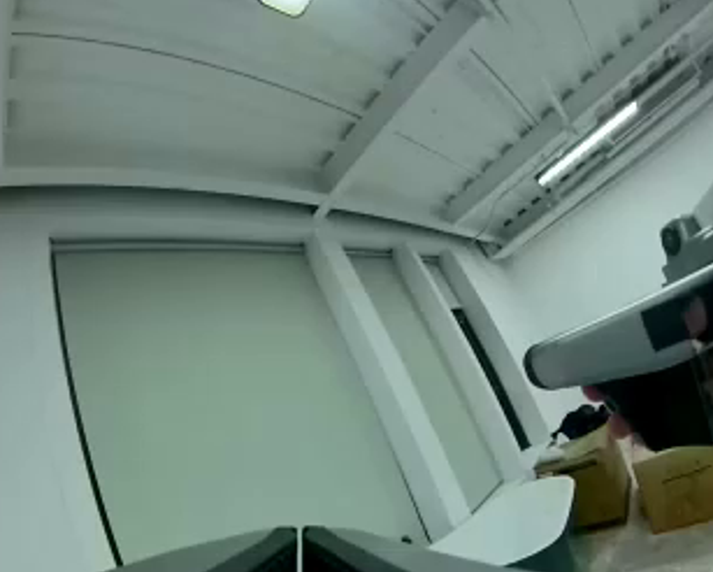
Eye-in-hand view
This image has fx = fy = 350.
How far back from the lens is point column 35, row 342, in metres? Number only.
0.949
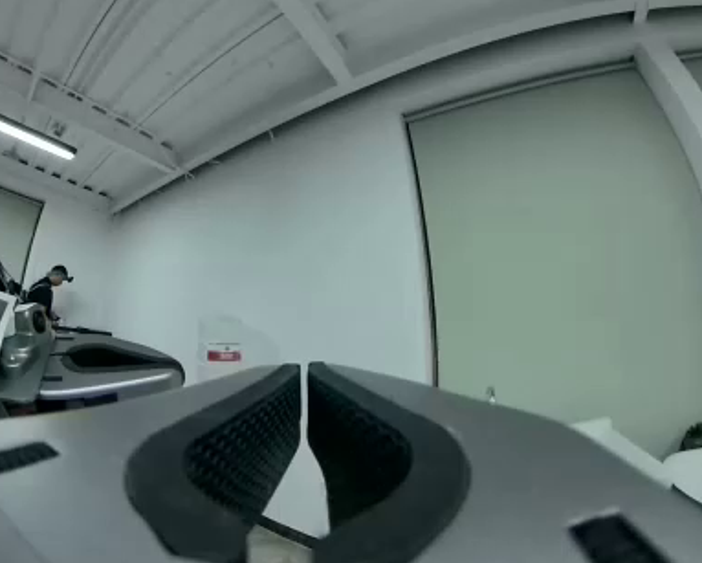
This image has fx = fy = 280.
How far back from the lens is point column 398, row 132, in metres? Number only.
1.485
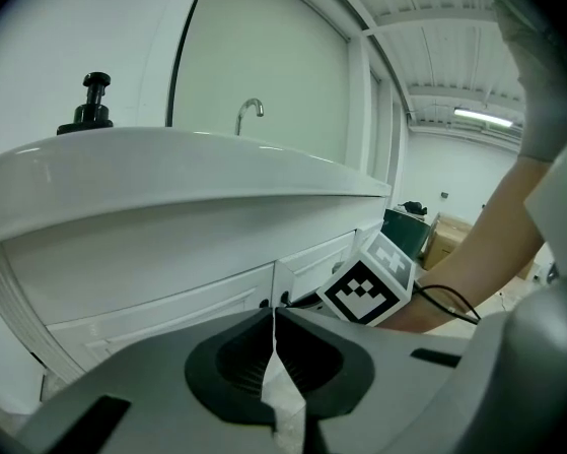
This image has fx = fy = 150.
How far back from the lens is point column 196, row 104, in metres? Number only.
0.556
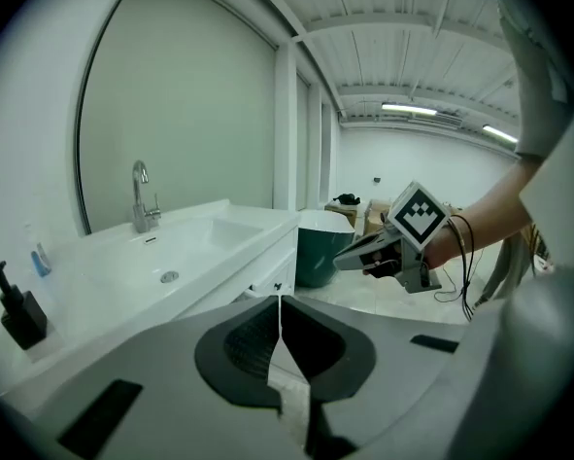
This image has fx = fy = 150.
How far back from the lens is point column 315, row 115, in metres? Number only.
2.017
